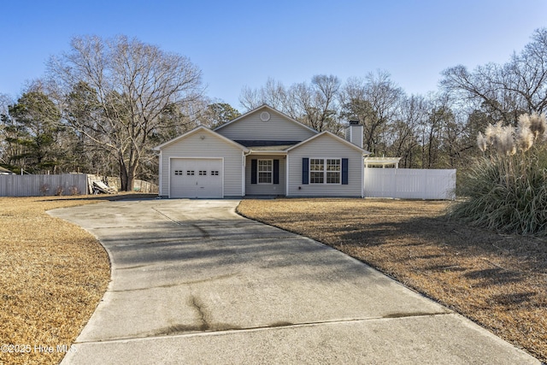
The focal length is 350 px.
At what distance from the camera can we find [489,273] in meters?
4.79

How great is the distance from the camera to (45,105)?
24750 mm

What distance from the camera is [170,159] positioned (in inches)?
747

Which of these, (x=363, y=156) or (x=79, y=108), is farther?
(x=79, y=108)

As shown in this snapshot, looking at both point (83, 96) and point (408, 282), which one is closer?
point (408, 282)

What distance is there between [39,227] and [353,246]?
733 centimetres

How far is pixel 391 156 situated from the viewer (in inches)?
1549

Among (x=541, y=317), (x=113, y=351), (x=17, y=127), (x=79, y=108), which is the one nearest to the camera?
(x=113, y=351)

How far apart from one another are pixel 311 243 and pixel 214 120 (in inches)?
1264

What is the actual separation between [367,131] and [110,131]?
24965mm

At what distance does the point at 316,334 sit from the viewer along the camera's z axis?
3.16m

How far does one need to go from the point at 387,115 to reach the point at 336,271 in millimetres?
35542

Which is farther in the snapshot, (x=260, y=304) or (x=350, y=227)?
(x=350, y=227)

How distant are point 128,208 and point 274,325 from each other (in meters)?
11.5

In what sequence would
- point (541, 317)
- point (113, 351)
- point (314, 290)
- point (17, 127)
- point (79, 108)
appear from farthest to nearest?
point (17, 127), point (79, 108), point (314, 290), point (541, 317), point (113, 351)

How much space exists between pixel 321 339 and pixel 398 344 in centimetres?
64

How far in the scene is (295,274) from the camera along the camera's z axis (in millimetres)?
4980

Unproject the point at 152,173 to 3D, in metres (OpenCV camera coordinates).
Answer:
(-12.91, -0.91, 37.84)

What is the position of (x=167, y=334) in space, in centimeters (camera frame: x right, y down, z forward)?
(-94, 136, 317)

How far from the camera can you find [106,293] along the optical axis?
423cm

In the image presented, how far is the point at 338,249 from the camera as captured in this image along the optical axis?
639 cm

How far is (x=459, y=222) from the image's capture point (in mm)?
8172

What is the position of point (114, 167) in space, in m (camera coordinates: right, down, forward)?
(-16.10, -1.56, 36.00)
